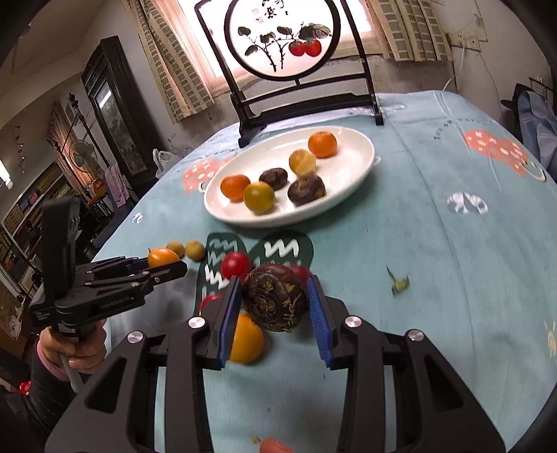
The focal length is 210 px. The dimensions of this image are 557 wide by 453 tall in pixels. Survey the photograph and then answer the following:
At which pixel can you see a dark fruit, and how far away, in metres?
(275, 298), 0.106 metres

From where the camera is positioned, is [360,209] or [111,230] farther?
[111,230]

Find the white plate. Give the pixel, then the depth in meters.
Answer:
(362, 153), 0.272 meters

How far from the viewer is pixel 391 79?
2.445ft

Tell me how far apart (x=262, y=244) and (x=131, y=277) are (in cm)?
14.3

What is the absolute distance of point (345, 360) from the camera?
0.202ft

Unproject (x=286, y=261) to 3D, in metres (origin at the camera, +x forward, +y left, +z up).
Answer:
(0.209, -0.011, -0.033)

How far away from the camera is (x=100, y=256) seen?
1.243 feet

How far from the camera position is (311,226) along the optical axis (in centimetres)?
23.3

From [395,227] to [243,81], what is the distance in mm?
1213

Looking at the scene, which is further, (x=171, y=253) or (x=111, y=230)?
(x=111, y=230)

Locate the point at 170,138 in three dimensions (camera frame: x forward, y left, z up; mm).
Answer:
(1459, 841, 712)

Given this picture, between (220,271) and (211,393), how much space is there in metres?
0.13

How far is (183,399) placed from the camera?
0.126 feet

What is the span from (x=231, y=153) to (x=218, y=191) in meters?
0.21

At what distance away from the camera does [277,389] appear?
121mm

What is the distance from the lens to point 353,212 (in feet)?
0.73

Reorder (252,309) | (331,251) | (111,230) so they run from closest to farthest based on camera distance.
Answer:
(252,309) → (331,251) → (111,230)

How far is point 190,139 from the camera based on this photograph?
4.617ft
